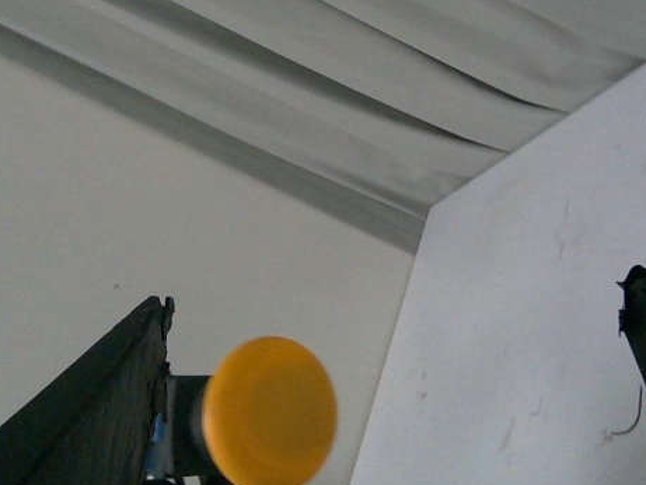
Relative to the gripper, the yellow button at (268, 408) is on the left.
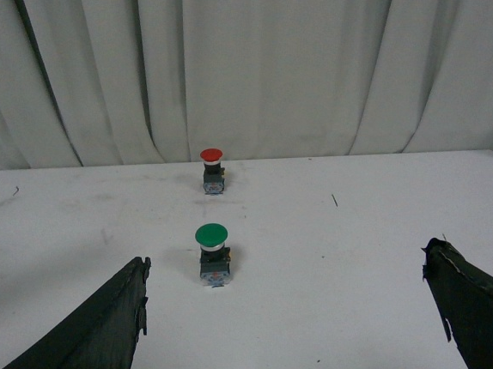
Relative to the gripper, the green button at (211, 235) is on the left.
